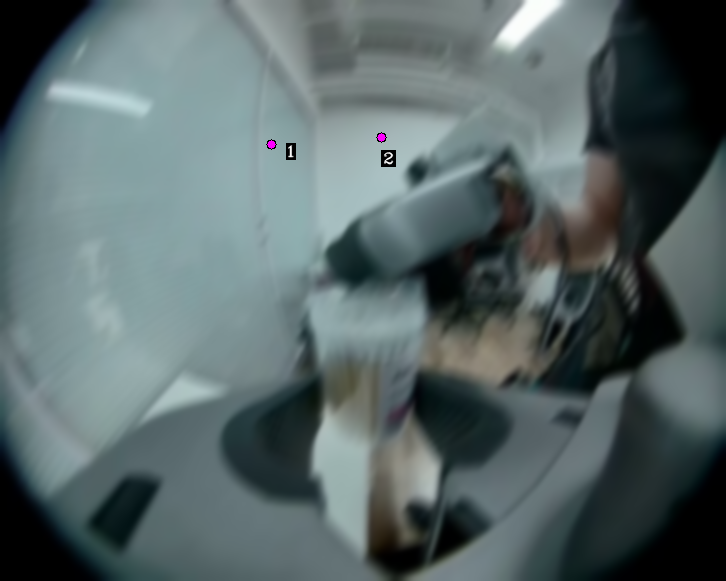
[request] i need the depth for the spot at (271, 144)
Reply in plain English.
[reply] 0.79 m, roughly.
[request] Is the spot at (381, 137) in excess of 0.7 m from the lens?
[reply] Yes.
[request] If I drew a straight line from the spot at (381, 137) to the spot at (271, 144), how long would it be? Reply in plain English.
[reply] roughly 1.40 m
